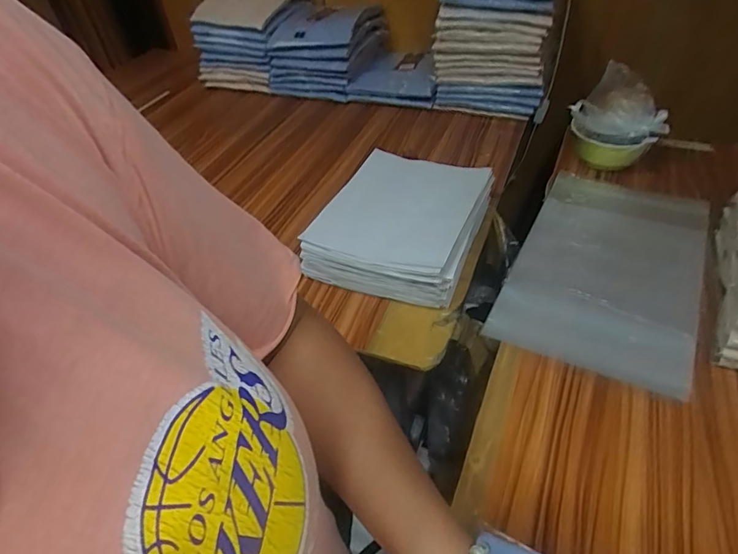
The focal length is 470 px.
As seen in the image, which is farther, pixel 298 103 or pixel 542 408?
pixel 298 103

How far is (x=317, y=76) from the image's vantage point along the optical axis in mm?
1139

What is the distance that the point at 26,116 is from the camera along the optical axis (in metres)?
0.144

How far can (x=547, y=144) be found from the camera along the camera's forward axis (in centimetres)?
115.7

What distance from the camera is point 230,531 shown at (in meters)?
0.150

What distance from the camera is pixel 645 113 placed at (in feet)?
2.541

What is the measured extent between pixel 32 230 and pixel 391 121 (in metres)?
1.042

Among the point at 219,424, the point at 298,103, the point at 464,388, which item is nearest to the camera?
the point at 219,424

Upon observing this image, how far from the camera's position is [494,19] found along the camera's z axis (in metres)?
0.918

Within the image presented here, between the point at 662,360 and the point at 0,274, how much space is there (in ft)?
2.000

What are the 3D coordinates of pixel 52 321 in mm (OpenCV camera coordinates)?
(-88, 12, 132)

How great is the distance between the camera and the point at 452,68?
1016 millimetres

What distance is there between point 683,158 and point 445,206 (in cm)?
47.9

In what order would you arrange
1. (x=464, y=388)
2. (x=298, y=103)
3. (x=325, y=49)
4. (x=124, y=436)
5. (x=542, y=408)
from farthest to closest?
(x=298, y=103) → (x=325, y=49) → (x=464, y=388) → (x=542, y=408) → (x=124, y=436)

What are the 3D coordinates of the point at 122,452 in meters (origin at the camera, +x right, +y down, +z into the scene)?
(-0.071, 0.050, 0.136)

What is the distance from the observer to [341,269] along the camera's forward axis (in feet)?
2.154

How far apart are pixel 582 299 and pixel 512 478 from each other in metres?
0.250

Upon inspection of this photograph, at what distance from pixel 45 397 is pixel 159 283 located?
0.052 m

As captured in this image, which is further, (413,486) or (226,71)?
(226,71)

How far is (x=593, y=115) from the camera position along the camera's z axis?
2.578ft

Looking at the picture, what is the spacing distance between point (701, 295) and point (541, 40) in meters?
0.574

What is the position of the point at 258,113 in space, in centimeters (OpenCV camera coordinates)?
(-30.4, -45.2, 130.6)

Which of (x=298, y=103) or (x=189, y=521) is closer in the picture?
(x=189, y=521)
